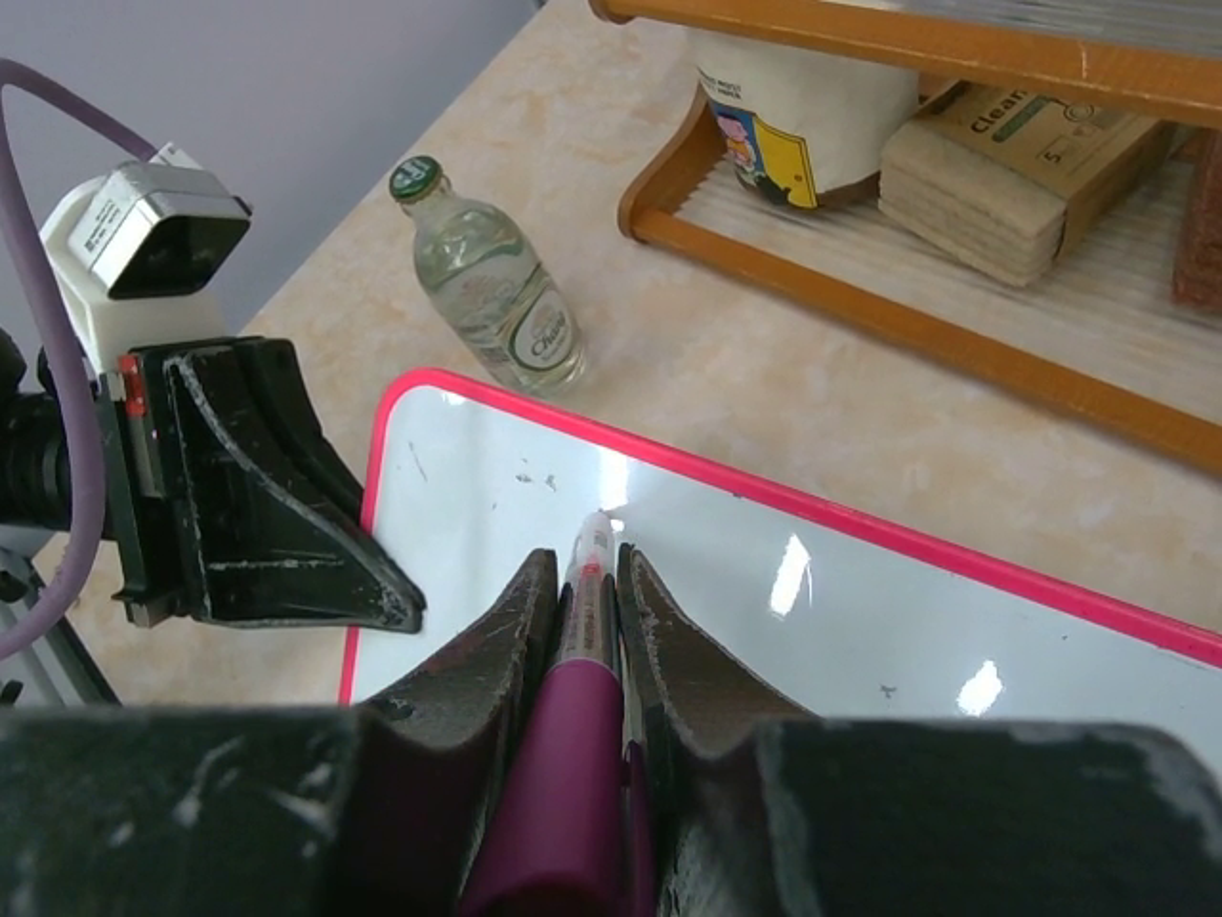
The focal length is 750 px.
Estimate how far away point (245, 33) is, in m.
0.582
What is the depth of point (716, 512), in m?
0.204
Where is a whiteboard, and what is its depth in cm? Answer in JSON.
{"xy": [863, 616], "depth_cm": 18.8}
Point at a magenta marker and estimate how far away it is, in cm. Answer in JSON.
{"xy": [548, 858], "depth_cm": 6.3}
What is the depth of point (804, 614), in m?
0.196
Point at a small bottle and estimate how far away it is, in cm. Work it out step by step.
Position in the image: (482, 276)
Endpoints: (436, 305), (530, 243)
Span in pixels = √((530 − 436)² + (305 − 243)²) = 113 px
Actual span ≈ 6.2 cm
Depth = focal length × actual span ÷ span in pixels = 750 × 6.2 ÷ 113 = 41.2 cm
